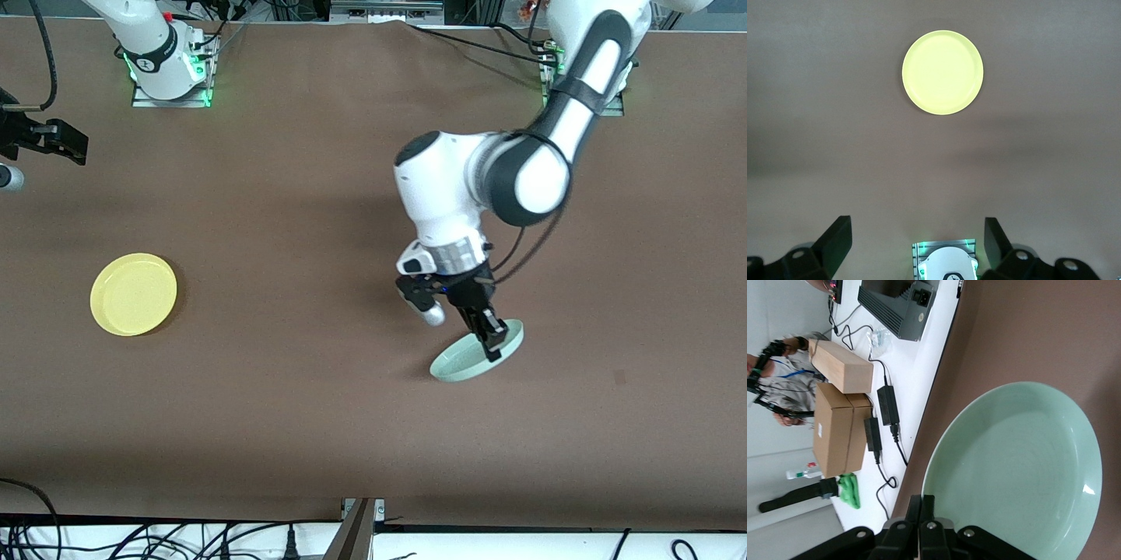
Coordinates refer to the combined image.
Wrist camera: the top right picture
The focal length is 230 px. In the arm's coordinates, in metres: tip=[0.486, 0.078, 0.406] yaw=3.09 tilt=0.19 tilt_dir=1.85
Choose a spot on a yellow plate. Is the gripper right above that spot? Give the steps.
Yellow plate: pixel (942, 72)
Where the gripper would land: (918, 116)
Gap right in the picture ≈ 0.060 m
Gap up in the picture ≈ 0.103 m
Picture right, in the arm's axes = (cos(yaw), sin(yaw)) = (cos(3.09), sin(3.09)) = (-0.999, 0.052)
Picture up, in the arm's axes = (-sin(yaw), cos(yaw)) = (-0.052, -0.999)
Move = gap right * picture right + gap up * picture up = 0.060 * (-0.999, 0.052) + 0.103 * (-0.052, -0.999) = (-0.065, -0.100) m
New position = tip + move = (0.486, 0.078) + (-0.065, -0.100) = (0.421, -0.022) m
Length of the move = sqrt((-0.065)^2 + (-0.100)^2) = 0.119 m
Lined up (within 0.02 m)? 0.119 >= 0.02, so no
